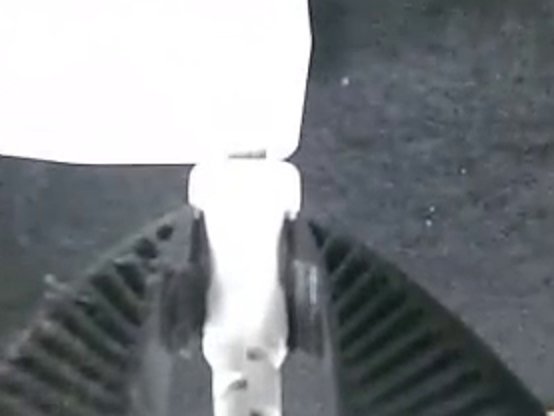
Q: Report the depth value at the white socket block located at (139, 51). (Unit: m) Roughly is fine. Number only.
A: 0.13
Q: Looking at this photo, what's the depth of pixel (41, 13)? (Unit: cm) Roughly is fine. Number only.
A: 13
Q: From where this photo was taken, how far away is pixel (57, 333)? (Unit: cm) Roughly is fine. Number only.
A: 10
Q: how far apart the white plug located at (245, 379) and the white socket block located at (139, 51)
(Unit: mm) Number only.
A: 48
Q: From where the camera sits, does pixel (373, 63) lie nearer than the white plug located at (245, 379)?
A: no
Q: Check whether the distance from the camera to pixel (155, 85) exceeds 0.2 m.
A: no
